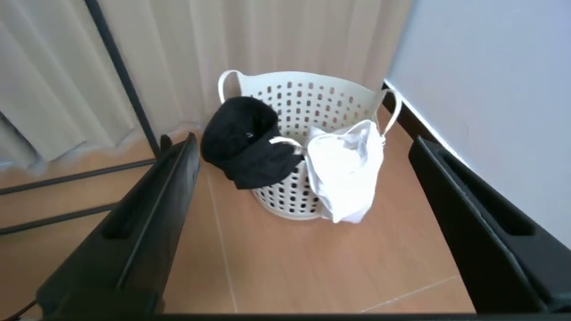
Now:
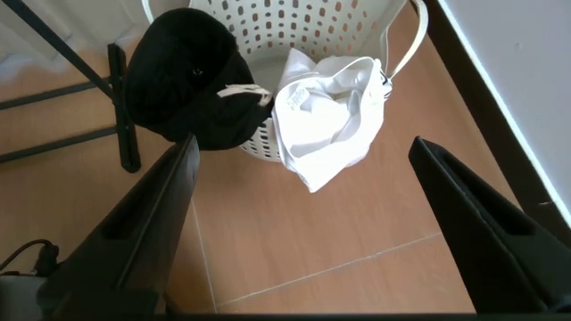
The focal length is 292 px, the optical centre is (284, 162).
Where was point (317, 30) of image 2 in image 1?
[324, 121]
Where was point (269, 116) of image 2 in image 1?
[302, 159]
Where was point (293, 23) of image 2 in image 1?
[307, 117]
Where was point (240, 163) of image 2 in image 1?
[266, 222]
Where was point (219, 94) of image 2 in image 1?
[270, 141]
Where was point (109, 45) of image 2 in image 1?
[162, 136]
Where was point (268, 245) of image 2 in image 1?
[293, 293]
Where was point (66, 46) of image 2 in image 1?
[148, 125]
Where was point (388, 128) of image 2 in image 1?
[386, 195]
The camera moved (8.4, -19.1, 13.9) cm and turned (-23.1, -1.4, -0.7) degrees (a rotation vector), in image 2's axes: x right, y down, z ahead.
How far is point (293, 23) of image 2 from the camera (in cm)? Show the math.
In image 1: (307, 117)
Lens distortion: small
Corrected for the turn = (307, 117) rotated by (23.1, 1.4, 0.7) degrees = (320, -19)
Disparity in y = -19 - 23 = -42 px
Pixels from centre = -19 - 162 = -181 px
Depth = (focal length · move down - pixels from centre · move ahead) / disparity = (292 · (-19.1) - (-181) · 13.9) / (-42) = (-5577.2 - (-2515.9)) / (-42) = -3061.3 / (-42) = 72.9 cm
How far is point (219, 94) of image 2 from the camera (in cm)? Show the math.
In image 1: (270, 141)
Lens distortion: small
Corrected for the turn = (270, 141) rotated by (23.1, 1.4, 0.7) degrees = (277, 12)
Disparity in y = 12 - 94 = -82 px
Pixels from centre = 12 - 162 = -150 px
Depth = (focal length · move down - pixels from centre · move ahead) / disparity = (292 · (-19.1) - (-150) · 13.9) / (-82) = (-5577.2 - (-2085)) / (-82) = -3492.2 / (-82) = 42.6 cm
